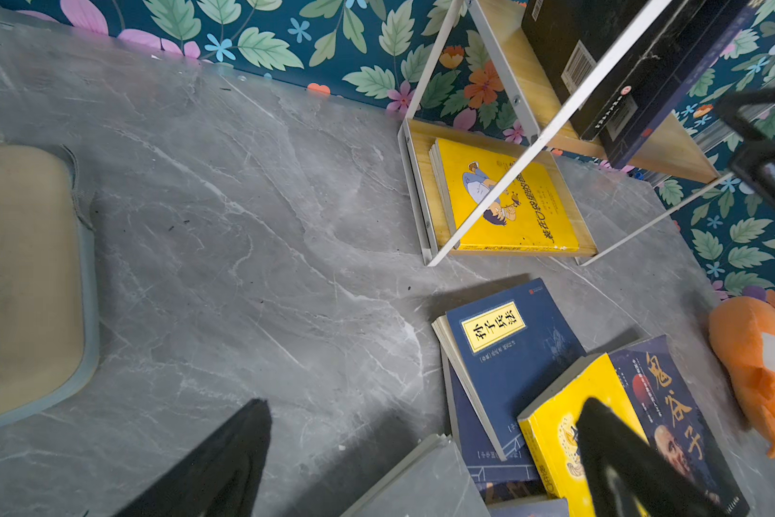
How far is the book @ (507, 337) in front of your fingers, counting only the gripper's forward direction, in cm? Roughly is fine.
I'd say 20 centimetres.

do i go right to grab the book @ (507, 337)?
Yes.

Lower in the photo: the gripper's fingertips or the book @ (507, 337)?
In the photo, the gripper's fingertips appear lower than the book @ (507, 337).

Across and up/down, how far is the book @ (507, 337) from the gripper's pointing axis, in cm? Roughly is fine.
Shift 9 centimetres to the right and 16 centimetres down.

